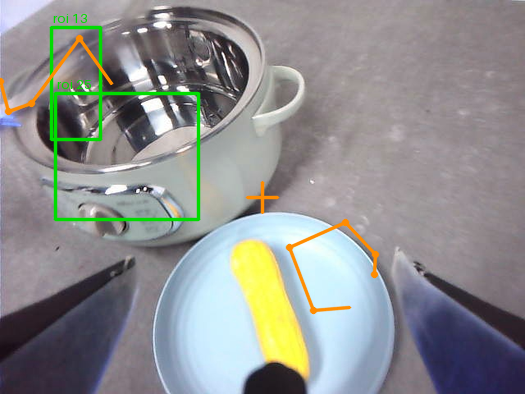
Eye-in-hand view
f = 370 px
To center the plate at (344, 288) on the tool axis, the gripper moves 6.9 centimeters right and 12.7 centimeters down.
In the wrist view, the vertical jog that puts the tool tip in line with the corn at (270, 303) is 11.8 centimeters down.
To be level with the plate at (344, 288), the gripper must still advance 16.7 centimeters.
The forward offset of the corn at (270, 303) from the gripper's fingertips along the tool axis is 13.4 centimeters.
